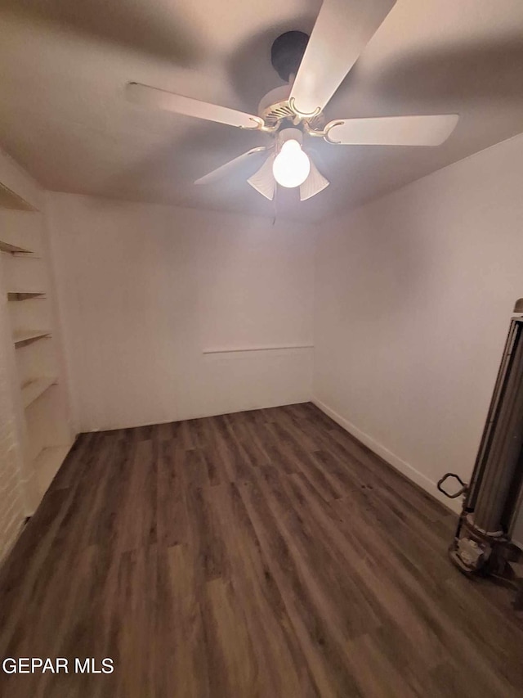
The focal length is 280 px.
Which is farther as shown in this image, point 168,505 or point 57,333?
point 57,333

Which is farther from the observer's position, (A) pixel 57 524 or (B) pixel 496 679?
(A) pixel 57 524

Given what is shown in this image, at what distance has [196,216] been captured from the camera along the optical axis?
286 centimetres

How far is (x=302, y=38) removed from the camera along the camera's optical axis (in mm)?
912

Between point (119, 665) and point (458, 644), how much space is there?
1.36 m

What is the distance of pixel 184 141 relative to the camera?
5.04 ft

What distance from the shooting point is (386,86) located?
1.13 metres

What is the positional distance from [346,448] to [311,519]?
97cm

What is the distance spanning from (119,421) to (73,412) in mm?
432

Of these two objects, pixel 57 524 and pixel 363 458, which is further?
pixel 363 458

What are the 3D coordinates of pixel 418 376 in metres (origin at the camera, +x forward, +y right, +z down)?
(2.09, 1.16, 0.20)

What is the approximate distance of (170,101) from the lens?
881mm

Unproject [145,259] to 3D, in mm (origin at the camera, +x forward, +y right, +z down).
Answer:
(2777, -1134, -874)

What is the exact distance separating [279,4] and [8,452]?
234 centimetres

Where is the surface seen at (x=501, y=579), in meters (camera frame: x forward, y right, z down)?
(1.44, 1.22, 1.17)

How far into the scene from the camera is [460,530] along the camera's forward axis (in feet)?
5.23

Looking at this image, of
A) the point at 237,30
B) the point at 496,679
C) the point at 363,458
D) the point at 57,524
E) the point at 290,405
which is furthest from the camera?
the point at 290,405

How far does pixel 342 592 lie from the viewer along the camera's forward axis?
136 cm

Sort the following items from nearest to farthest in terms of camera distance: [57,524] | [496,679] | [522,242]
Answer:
[496,679]
[522,242]
[57,524]

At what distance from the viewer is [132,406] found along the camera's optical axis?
9.77 feet

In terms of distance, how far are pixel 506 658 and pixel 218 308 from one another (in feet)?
9.72

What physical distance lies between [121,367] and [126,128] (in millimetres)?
2085

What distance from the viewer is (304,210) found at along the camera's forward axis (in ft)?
9.21
